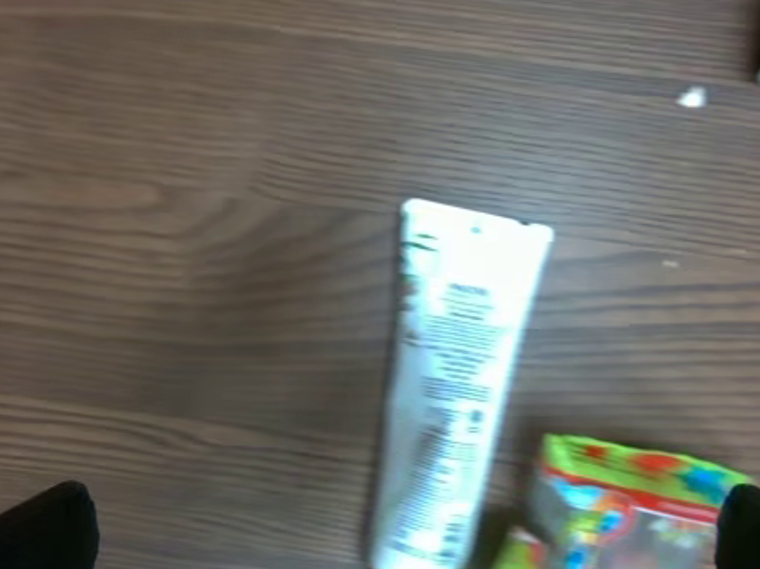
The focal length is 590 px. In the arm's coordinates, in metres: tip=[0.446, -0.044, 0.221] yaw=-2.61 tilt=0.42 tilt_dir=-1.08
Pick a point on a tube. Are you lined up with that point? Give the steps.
Tube: pixel (471, 251)
Going straight down, the gripper lands at: (390, 357)
Error right in the image ≈ 0.042 m
Error up in the image ≈ 0.057 m
Image right, in the arm's axes = (cos(yaw), sin(yaw)) = (cos(-2.61), sin(-2.61)) = (-0.862, -0.507)
Image up, in the arm's axes = (-sin(yaw), cos(yaw)) = (0.507, -0.862)
Move = error right * image right + error up * image up = 0.042 * (-0.862, -0.507) + 0.057 * (0.507, -0.862) = (-0.007, -0.070) m
Goal = tip + move = (0.446, -0.044) + (-0.007, -0.070) = (0.439, -0.114) m
Distance to move = sqrt((-0.007)^2 + (-0.070)^2) = 0.070 m
Lined up (within 0.02 m)? 0.070 >= 0.02, so no
